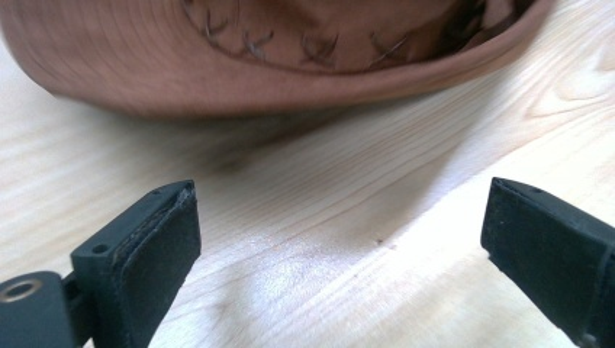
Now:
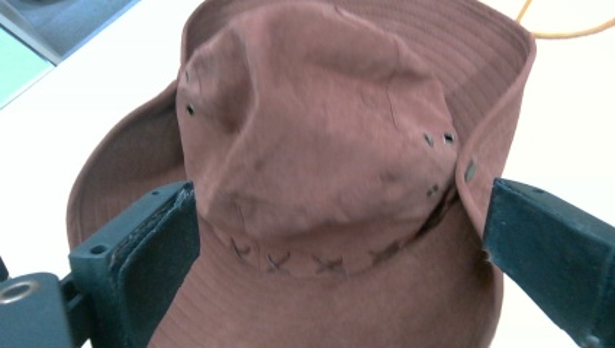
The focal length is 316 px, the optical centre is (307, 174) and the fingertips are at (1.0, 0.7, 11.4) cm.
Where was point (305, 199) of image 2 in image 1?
out of view
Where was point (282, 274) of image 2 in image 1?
[255, 58]
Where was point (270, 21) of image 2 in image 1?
out of view
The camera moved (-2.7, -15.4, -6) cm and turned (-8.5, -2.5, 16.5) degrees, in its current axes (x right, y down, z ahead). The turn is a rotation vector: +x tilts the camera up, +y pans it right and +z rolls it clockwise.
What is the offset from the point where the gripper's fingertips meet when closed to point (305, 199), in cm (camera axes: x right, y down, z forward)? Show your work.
In image 1: out of view, so can't triangulate
Depth by eye ≈ 16.4 cm
Right of the camera = (x − centre x) × depth / focal length = (305 − 307) × 16.4 / 316 = -0.1 cm
Down from the camera = (y − centre y) × depth / focal length = (199 − 174) × 16.4 / 316 = 1.3 cm
Offset = (right, down, depth) − fingertips = (-0.1, 1.3, 16.4) − (1.0, 0.7, 11.4) = (-1.1, 0.6, 5.0) cm
Is that point where the fingertips would close? no
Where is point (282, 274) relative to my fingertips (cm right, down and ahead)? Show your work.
In image 1: (255, 58)
Lens distortion: small
With the camera's turn undone = (255, 58) rotated by (8.5, 2.5, -16.5) degrees = (227, 23)
Parallax in y = 23 − 274 = -251 px
Pixels from centre = 23 − 174 = -151 px
Depth = (focal length × move down − pixels from centre × move ahead) / parallax = (316 × (-15.4) − (-151) × (-6)) / (-251) = (-4866.4 − 906) / (-251) = -5772.4 / (-251) = 23.0 cm
Right of the camera = (x − centre x) × depth / focal length = (282 − 307) × 23.0 / 316 = -1.8 cm
Down from the camera = (y − centre y) × depth / focal length = (274 − 174) × 23.0 / 316 = 7.3 cm
Offset = (right, down, depth) − fingertips = (-1.8, 7.3, 23.0) − (1.0, 0.7, 11.4) = (-2.8, 6.6, 11.6) cm
Is that point where the fingertips would close? no
